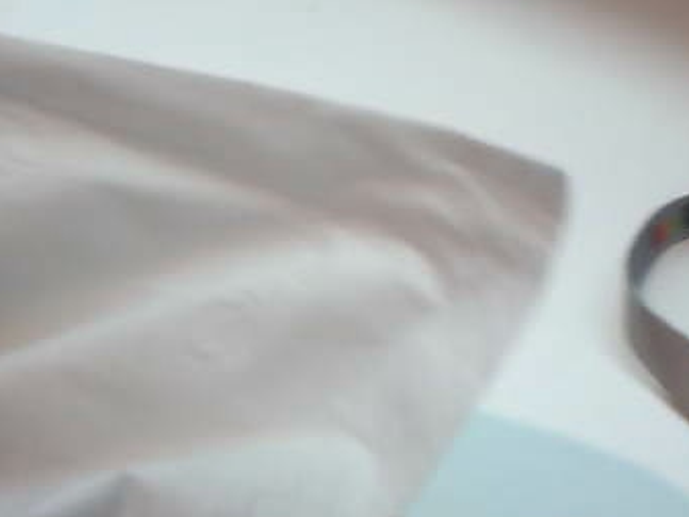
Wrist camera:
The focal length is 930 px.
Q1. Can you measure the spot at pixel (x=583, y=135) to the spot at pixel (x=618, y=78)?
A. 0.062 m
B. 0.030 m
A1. B

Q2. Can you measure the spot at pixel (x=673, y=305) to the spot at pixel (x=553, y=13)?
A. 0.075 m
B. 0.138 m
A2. B

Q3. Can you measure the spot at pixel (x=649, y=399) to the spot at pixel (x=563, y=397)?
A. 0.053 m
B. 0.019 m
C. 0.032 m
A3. B

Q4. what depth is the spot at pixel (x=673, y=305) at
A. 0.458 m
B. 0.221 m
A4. B

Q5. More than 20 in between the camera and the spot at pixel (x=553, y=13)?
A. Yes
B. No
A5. B

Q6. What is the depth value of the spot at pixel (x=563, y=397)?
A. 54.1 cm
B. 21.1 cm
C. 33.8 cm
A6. B

